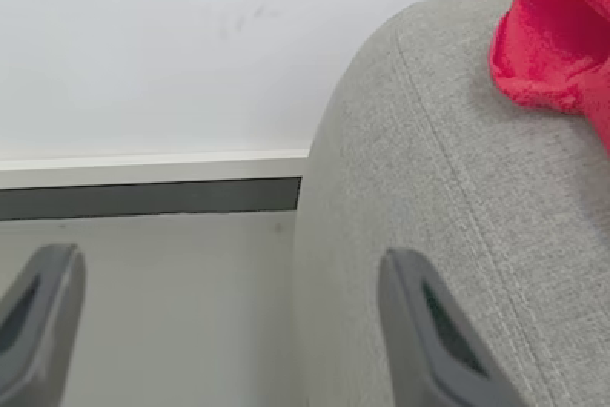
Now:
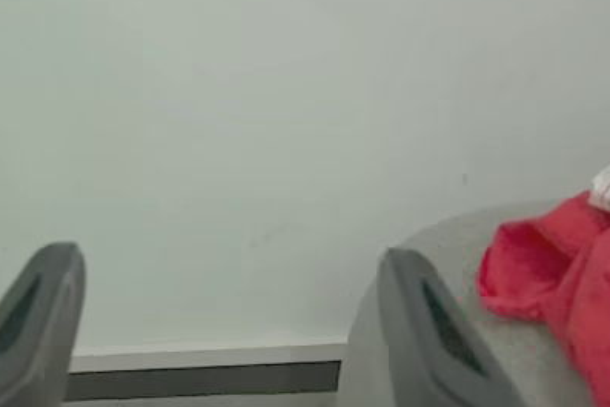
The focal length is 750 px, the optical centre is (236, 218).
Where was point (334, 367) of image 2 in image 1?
[294, 184]
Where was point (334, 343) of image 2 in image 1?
[296, 156]
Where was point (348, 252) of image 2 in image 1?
[315, 53]
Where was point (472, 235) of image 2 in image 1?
[478, 6]
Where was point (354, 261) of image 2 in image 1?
[322, 64]
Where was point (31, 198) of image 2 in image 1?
out of view
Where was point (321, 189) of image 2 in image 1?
out of view
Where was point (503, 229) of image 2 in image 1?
out of view
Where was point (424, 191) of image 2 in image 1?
out of view
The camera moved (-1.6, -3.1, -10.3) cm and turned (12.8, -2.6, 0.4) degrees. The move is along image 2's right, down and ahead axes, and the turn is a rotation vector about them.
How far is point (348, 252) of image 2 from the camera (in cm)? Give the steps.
In image 1: (315, 53)
Lens distortion: small
Without the rotation = (315, 53) rotated by (-12.8, 2.6, -0.4) degrees = (347, 222)
Parallax in y = 222 - 252 = -30 px
Pixels from centre = 222 - 218 = 4 px
Depth = (focal length * move down - pixels from centre * move ahead) / parallax = (750 * (-3.1) - 4 * (-10.3)) / (-30) = (-2325 - (-41.2)) / (-30) = -2283.8 / (-30) = 76.1 cm
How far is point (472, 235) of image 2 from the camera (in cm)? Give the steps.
In image 1: (478, 6)
Lens distortion: small
Without the rotation = (478, 6) rotated by (-12.8, 2.6, -0.4) degrees = (506, 175)
Parallax in y = 175 - 235 = -60 px
Pixels from centre = 175 - 218 = -43 px
Depth = (focal length * move down - pixels from centre * move ahead) / parallax = (750 * (-3.1) - (-43) * (-10.3)) / (-60) = (-2325 - 442.9) / (-60) = -2767.9 / (-60) = 46.1 cm
